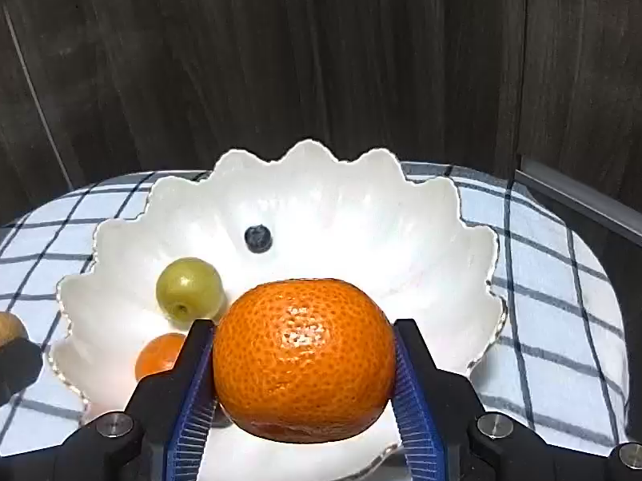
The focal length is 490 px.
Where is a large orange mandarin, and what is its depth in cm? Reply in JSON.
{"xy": [302, 353], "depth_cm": 9.7}
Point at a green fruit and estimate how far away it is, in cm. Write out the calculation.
Position in the image: (191, 292)
Opposite edges: (157, 302), (220, 279)
Apparent size = √((220 − 157)² + (302 − 279)²) = 67 px
Real size ≈ 4.7 cm
Depth = focal length × real size / apparent size = 490 × 4.7 / 67 = 34.4 cm
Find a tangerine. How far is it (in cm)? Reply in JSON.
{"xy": [160, 353], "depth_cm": 28.1}
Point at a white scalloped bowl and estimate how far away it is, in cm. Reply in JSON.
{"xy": [377, 230], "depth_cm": 37.3}
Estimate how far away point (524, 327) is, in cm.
30.3
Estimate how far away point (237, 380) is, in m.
0.100
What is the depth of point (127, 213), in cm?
47.8
